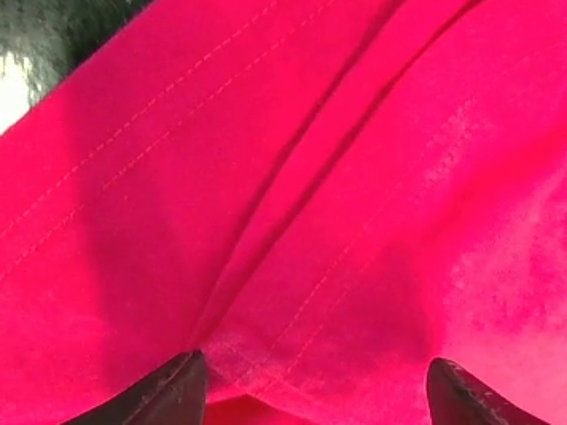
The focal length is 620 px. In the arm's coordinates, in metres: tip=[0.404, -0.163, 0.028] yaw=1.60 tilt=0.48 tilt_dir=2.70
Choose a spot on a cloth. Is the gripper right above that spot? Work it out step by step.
Cloth: at (402, 139)
Where the gripper would land: (311, 365)
Error right in the image ≈ 0.021 m
Error up in the image ≈ 0.054 m
Image right, in the arm's axes = (cos(yaw), sin(yaw)) = (cos(1.60), sin(1.60)) = (-0.029, 1.000)
Image up, in the arm's axes = (-sin(yaw), cos(yaw)) = (-1.000, -0.029)
Move = error right * image right + error up * image up = 0.021 * (-0.029, 1.000) + 0.054 * (-1.000, -0.029) = (-0.055, 0.019) m
Goal = tip + move = (0.404, -0.163) + (-0.055, 0.019) = (0.349, -0.144) m
Length of the move = sqrt((-0.055)^2 + 0.019^2) = 0.058 m
Lined up (within 0.02 m)? 0.058 >= 0.02, so no
